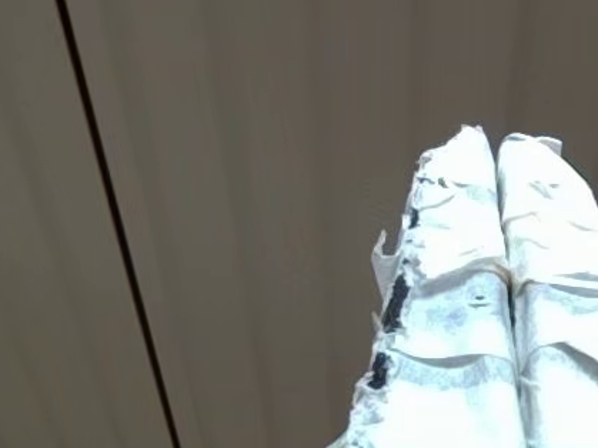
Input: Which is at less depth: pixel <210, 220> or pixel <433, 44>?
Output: Pixel <433, 44>
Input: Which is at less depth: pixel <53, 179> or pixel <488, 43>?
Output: Pixel <488, 43>
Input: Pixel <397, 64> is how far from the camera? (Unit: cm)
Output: 40.1cm
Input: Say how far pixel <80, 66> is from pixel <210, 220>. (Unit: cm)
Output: 10.0cm
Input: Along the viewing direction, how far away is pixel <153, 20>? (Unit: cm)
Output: 40.4cm
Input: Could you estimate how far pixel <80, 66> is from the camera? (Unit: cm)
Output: 42.8cm
